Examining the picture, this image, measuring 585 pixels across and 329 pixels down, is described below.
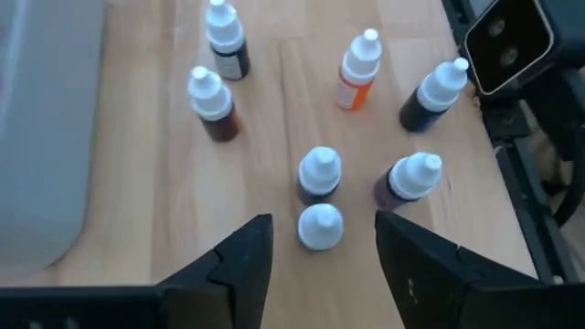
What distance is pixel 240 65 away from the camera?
16.1 centimetres

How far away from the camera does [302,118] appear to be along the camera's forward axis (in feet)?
0.544

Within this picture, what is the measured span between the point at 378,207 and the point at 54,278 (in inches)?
6.21

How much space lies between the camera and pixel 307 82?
174 mm

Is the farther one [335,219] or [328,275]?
[328,275]

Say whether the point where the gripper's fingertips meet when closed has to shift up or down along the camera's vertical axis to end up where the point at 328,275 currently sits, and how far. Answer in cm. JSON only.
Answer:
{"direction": "down", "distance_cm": 3.2}

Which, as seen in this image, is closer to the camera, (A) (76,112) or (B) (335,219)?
(B) (335,219)

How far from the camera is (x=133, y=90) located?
16.9cm

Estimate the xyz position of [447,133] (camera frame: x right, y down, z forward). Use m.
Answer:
(0.085, -0.019, 0.165)

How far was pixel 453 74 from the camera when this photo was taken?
0.412 ft

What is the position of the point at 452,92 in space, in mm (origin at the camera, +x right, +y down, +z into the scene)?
(69, -33, 130)

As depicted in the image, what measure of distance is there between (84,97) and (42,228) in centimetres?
7.2

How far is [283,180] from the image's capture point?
0.504ft

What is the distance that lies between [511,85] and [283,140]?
0.118 meters

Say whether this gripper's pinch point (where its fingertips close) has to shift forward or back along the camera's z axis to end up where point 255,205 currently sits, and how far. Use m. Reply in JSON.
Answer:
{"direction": "forward", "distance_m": 0.039}

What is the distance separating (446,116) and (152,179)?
0.165 metres

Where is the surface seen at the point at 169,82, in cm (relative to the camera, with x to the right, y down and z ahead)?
(-7.3, -4.9, 17.1)

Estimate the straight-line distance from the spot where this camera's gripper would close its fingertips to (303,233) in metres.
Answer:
0.010

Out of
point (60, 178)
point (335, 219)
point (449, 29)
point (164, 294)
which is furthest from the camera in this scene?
point (449, 29)

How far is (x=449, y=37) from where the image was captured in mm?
188

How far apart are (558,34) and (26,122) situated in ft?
0.719

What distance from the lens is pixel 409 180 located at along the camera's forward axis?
4.58 inches

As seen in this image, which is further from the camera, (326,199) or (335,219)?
(326,199)

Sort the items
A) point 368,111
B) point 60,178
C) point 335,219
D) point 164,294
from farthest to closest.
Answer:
point 368,111, point 60,178, point 335,219, point 164,294

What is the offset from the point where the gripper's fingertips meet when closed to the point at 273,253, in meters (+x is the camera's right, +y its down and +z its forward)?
(-0.020, 0.022, 0.032)

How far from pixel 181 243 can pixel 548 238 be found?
184mm

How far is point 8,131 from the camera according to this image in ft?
0.348
